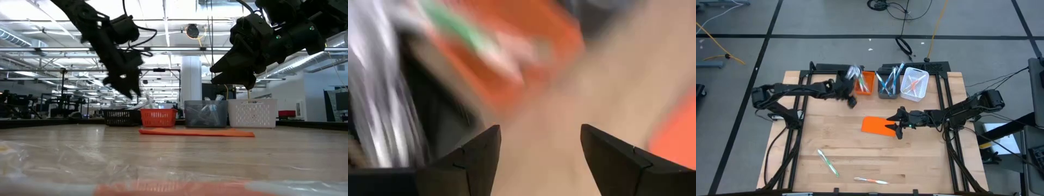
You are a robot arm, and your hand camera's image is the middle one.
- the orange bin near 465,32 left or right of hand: left
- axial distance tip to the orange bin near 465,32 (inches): 3.2
